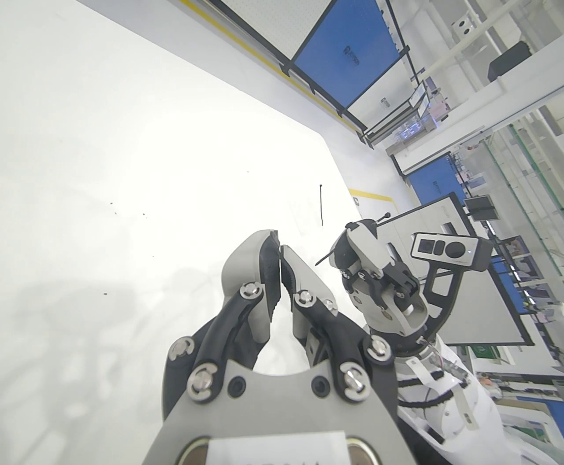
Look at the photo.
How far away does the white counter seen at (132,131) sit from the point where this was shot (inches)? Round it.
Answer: 10 inches
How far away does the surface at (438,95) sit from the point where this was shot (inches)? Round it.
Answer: 119 inches
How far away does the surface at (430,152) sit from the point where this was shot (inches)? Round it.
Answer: 122 inches
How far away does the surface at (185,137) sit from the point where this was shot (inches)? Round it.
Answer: 12 inches
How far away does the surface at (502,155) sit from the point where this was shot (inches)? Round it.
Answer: 128 inches
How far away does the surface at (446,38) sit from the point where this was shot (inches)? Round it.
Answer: 118 inches
